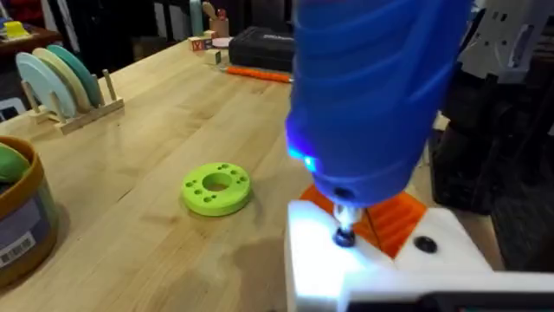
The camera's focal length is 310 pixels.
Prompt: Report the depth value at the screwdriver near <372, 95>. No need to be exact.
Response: 0.10 meters

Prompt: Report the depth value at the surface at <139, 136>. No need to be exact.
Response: 0.52 meters

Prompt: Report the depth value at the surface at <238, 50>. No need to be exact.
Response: 0.79 meters

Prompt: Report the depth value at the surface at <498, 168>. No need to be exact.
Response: 0.38 meters

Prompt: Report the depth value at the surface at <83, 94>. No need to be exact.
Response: 0.51 meters

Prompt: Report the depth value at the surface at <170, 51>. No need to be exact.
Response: 0.88 meters

